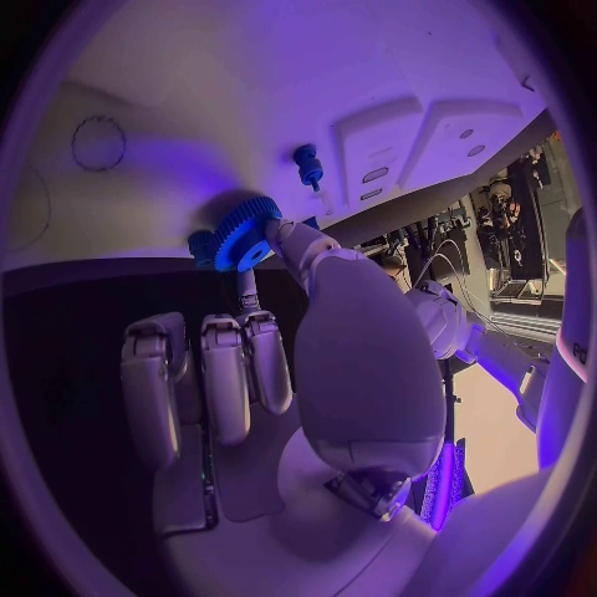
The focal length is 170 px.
- I'd like the distance from the camera to the point at (376,133). Answer in cm. No need to be exact.
- Around 7cm.
- depth of the point at (373,146)
Answer in cm. No need to be exact.
- Around 8cm.
- I want to know how far the point at (255,148) is from the camera. Answer in cm. No need to be exact.
- Around 7cm.
- Need depth of the point at (309,215) from the camera. Answer in cm. No need to be exact.
- Around 18cm.
- Estimate the distance from the camera to the point at (214,147). Answer in cm. No need to be exact.
- Around 6cm.
- Give me the depth of the point at (250,162). Answer in cm. No need to be exact.
- Around 8cm.
